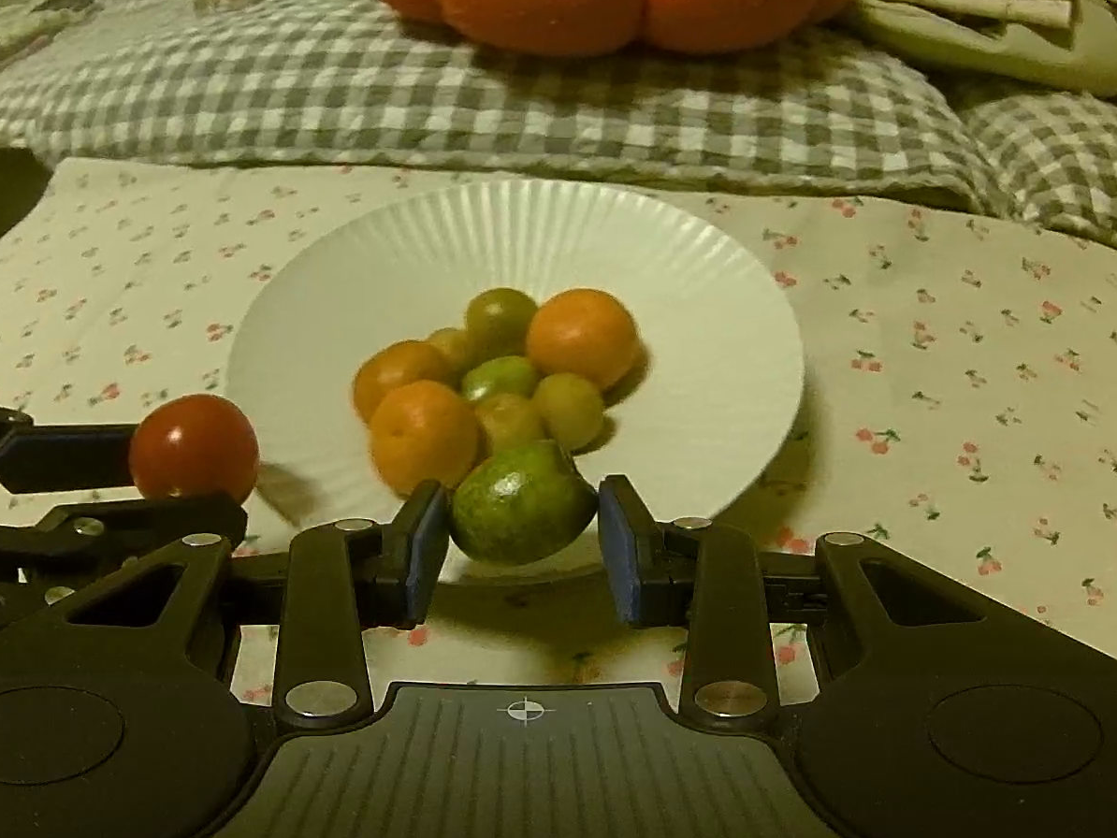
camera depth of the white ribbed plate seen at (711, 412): 23.2 centimetres.
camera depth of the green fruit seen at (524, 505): 13.0 centimetres.
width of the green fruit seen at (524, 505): 2.8 centimetres.
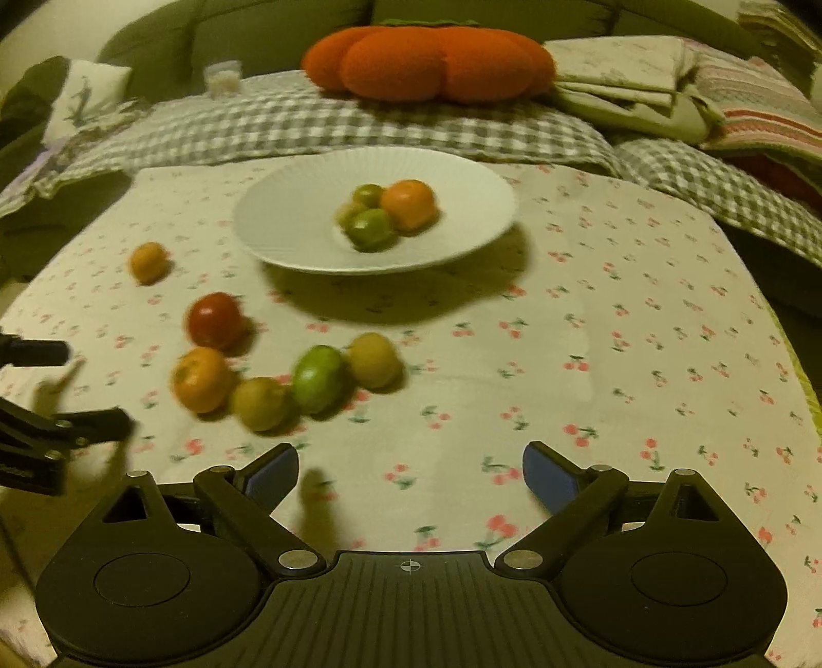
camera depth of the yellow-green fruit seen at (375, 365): 18.3 centimetres.
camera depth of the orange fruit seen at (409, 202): 26.6 centimetres.
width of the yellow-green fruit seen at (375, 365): 2.4 centimetres.
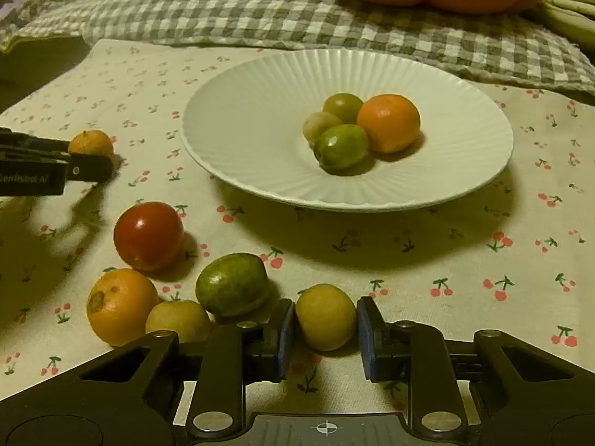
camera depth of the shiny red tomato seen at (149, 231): 17.1 centimetres.
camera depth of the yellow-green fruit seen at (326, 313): 12.9 centimetres.
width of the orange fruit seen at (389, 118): 3.7 centimetres.
